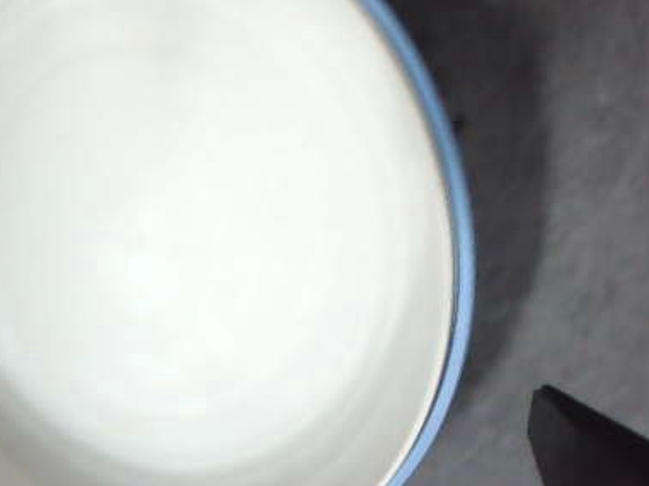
Prompt: white plate visible?
Response: Yes

